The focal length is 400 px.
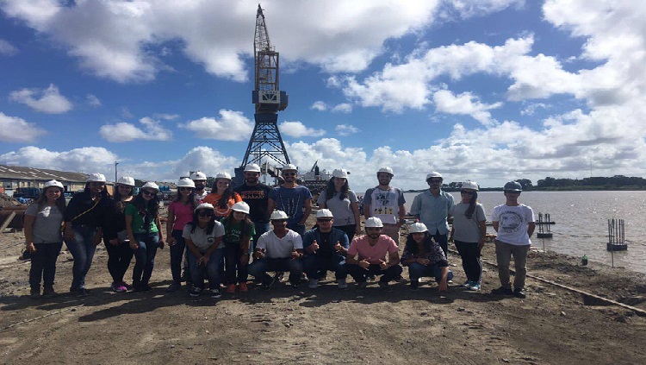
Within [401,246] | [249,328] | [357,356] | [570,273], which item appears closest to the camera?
[357,356]

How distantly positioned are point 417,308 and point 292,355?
2255 millimetres

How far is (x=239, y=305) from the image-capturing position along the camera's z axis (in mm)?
5527

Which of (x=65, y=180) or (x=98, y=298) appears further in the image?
(x=65, y=180)

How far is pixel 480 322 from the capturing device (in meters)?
4.93

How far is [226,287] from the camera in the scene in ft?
20.7

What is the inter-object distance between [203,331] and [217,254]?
1646mm

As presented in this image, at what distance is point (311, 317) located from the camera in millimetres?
5012

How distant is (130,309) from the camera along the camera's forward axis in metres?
5.36

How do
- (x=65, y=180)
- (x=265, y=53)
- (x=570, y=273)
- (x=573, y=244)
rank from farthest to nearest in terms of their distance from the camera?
(x=65, y=180) → (x=265, y=53) → (x=573, y=244) → (x=570, y=273)

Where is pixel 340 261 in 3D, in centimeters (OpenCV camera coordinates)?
(29, 129, 648)

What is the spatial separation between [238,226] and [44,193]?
116 inches

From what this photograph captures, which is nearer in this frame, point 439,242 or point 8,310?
point 8,310

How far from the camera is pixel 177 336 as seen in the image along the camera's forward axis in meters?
4.40

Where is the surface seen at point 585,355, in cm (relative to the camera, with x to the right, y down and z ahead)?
(268, 176, 405)

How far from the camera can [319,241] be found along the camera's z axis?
21.5ft

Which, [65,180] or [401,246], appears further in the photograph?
[65,180]

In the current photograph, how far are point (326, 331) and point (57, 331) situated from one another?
3066mm

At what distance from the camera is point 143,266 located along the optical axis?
6301 millimetres

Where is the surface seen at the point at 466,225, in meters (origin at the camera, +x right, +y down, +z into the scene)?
(2.36, 0.71, 6.53)

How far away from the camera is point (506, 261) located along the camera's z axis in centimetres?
632

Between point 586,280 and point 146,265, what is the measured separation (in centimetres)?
861

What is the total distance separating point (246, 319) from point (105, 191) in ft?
10.9
